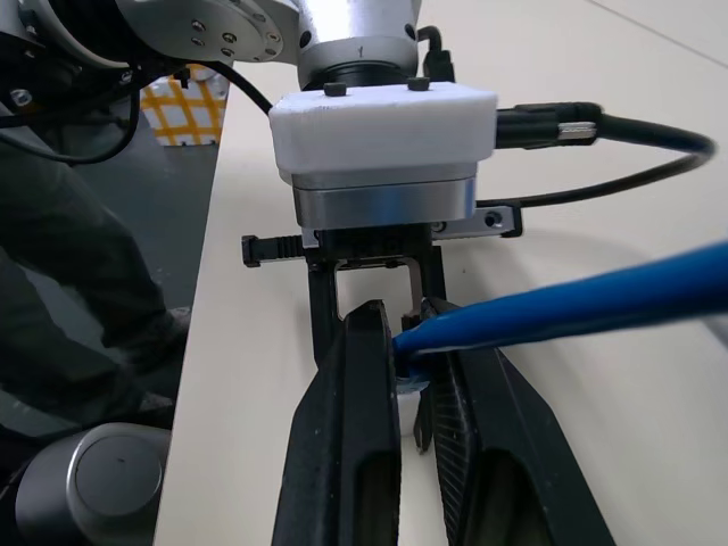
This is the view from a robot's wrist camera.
Tell me whether the point at column 274, row 403 is closer to the camera than the point at column 304, row 125.
no
Could you tell me how far apart the point at column 232, row 135 and the point at column 274, row 403 really are in cm? Roughly is fine. Write numbers in words.
twenty-five centimetres
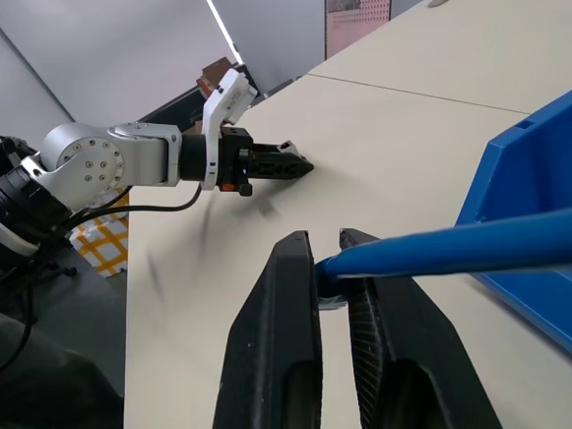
Tell me whether the point at column 232, row 206 is closer to the camera than the point at column 398, row 307.
no
Could you tell me how far apart the point at column 349, row 164 and the point at column 232, row 206 really are in cm? Roughly is fine. Write numbers in words.
thirteen centimetres
